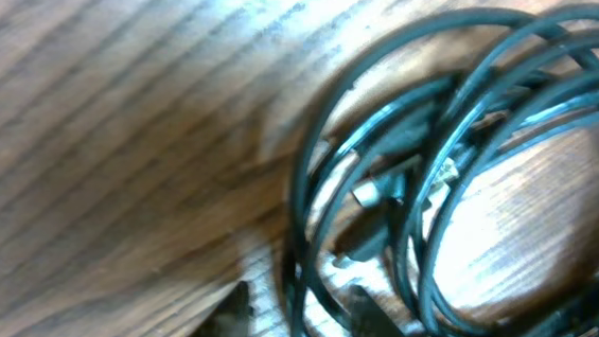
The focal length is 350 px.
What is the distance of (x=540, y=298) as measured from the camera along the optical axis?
0.423 feet

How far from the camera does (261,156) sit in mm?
96

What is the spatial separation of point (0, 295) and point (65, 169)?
0.133 ft

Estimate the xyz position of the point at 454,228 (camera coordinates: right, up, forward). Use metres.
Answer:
(0.052, -0.020, 0.113)

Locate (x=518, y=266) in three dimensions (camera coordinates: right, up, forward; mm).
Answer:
(80, -36, 123)

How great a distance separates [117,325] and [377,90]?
0.10m

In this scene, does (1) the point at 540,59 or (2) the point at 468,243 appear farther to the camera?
(2) the point at 468,243

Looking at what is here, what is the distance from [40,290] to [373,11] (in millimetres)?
118

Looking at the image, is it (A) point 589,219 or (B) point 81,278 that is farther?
(A) point 589,219

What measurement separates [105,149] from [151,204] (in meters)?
0.02

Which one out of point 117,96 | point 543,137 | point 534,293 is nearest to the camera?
point 117,96

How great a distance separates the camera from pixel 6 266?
0.298ft

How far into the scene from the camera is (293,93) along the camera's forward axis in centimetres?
9.3

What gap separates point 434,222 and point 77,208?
0.10 meters

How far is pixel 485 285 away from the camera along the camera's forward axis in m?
0.12

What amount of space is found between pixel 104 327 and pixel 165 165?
0.05 metres

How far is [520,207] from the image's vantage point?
0.12 m

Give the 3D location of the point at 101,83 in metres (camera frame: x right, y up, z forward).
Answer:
(-0.048, 0.021, 0.084)

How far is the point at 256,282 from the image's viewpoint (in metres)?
0.10

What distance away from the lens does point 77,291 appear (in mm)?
96

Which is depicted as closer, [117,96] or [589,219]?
[117,96]

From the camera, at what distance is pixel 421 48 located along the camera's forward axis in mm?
96

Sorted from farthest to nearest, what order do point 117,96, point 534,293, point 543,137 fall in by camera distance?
point 534,293, point 543,137, point 117,96
